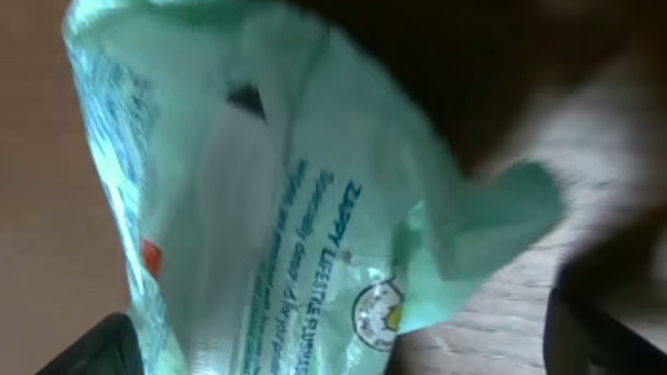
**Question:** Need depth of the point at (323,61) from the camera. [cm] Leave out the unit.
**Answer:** 7.7

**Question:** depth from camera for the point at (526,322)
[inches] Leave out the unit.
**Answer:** 4.2

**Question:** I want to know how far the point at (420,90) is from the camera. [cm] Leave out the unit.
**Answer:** 9.2

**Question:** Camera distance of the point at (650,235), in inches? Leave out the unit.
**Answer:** 3.5

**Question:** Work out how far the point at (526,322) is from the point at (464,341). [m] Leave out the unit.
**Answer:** 0.013

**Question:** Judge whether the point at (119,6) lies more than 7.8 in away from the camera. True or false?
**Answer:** False

